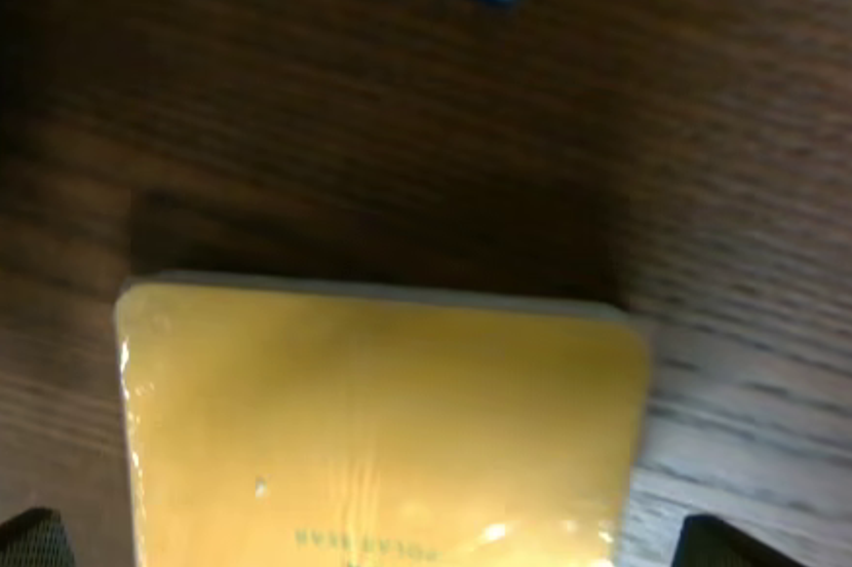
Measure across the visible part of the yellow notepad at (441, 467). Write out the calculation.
Actual size ≈ 8.0 cm
Opposite edges: (131, 467), (630, 467)
Size in pixels = 630 - 131 = 499 px
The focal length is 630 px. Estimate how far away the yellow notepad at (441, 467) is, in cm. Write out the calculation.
Depth = focal length · actual size / size in pixels = 630 · 8.0 / 499 = 10.1 cm
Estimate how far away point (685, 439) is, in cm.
10.7
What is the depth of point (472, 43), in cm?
9.2
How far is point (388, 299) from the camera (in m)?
0.094
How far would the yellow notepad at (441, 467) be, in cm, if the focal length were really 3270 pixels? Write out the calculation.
Depth = focal length · actual size / size in pixels = 3270 · 8.0 / 499 = 52.4 cm
